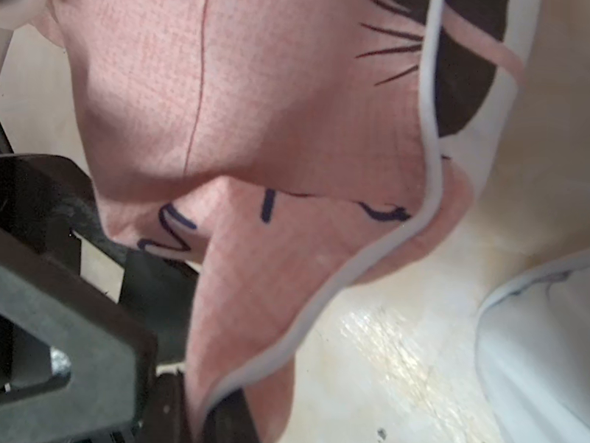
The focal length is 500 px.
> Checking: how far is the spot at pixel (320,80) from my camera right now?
11.4 cm
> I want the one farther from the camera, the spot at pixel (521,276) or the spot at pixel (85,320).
the spot at pixel (521,276)
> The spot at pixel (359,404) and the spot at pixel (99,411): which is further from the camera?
the spot at pixel (359,404)
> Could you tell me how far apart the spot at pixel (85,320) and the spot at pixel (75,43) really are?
6.8 cm
